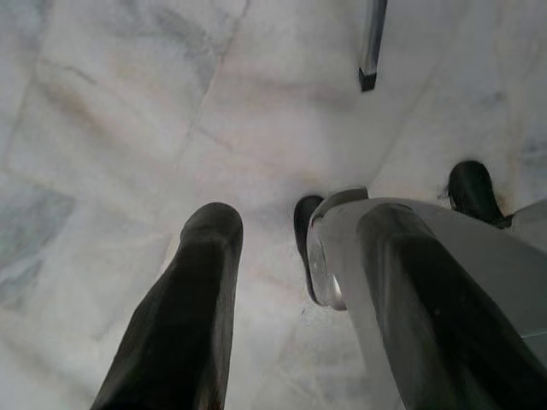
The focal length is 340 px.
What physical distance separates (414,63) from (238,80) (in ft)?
0.927

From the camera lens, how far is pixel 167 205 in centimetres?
58.1

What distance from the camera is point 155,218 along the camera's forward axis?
1.917ft

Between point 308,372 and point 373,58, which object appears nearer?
point 373,58

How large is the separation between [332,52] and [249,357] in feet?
1.769

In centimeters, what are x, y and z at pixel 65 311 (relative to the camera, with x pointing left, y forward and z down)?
(37.3, 61.2, 18.4)

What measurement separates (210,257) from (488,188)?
24.13 inches

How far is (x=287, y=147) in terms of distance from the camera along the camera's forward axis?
1.858 ft

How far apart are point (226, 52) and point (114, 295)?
0.458 meters

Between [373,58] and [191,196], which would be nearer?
[373,58]

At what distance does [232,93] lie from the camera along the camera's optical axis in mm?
552

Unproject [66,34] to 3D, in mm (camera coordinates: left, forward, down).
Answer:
(328, 536, -276)

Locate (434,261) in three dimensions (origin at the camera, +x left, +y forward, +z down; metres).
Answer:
(-0.033, 0.070, 0.011)

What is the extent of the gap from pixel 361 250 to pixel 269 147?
48.0cm

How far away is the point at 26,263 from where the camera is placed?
0.598 metres

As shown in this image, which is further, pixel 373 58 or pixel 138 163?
pixel 138 163

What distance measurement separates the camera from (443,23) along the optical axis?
0.538 meters

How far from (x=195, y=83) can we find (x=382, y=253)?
1.751ft

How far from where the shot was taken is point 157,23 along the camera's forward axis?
53.4cm

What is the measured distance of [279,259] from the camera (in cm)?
59.3

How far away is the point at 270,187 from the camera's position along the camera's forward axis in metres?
0.576
